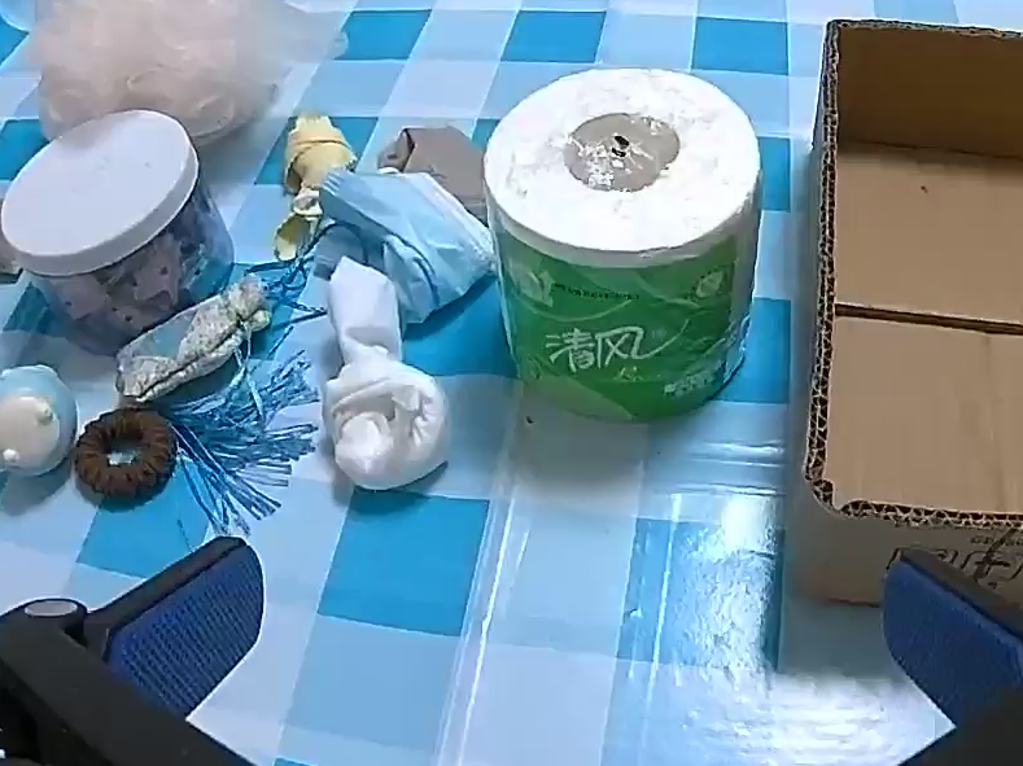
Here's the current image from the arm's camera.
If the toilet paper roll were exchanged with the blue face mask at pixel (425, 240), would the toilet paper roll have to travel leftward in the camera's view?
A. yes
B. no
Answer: A.
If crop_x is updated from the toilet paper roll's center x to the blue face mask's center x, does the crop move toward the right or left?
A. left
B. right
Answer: A.
